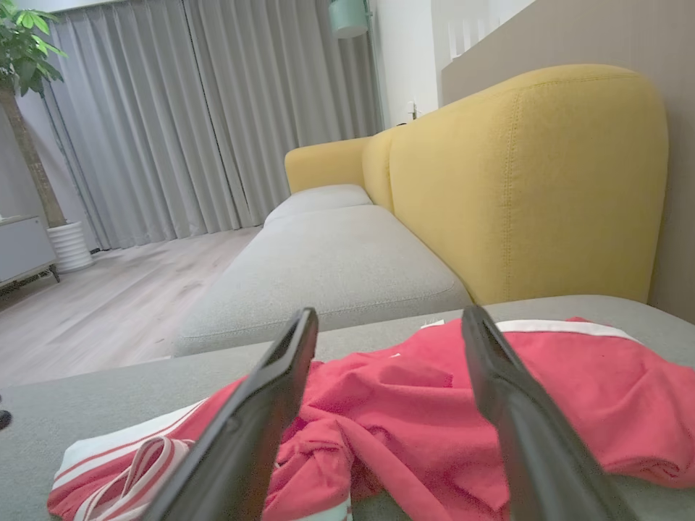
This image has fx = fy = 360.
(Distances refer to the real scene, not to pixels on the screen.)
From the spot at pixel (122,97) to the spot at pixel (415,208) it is 3.48 metres.
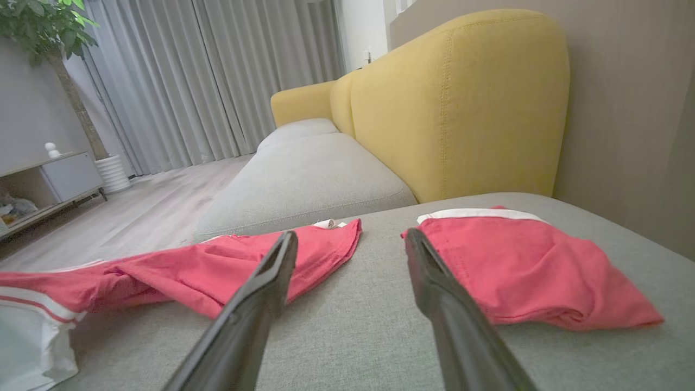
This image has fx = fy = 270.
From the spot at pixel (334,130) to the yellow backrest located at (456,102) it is 1.43 metres.
